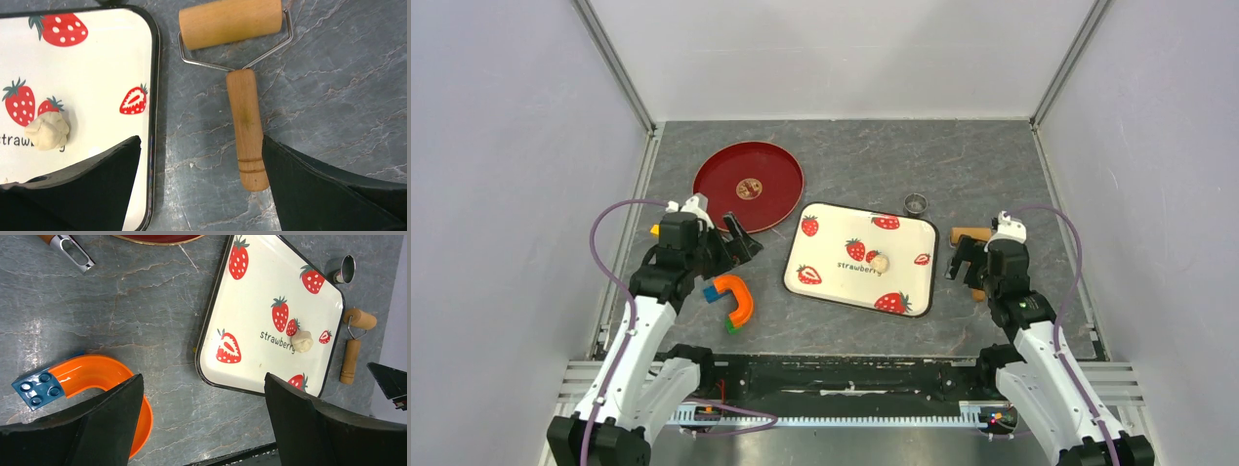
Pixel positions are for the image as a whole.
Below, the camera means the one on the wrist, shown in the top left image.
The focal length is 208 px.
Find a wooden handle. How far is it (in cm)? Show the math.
Pixel: (246, 125)
Endpoints: (239, 70), (255, 191)
Size in the image = √((255 - 239)² + (191 - 70)²) = 122 px
Physical size ≈ 11.4 cm
Distance from the camera = focal length · physical size / size in the image = 208 · 11.4 / 122 = 19.4 cm
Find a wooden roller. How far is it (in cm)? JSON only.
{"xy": [231, 22], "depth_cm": 18.9}
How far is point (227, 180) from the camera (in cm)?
22.2
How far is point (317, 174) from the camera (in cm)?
8.0
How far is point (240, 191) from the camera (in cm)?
21.9
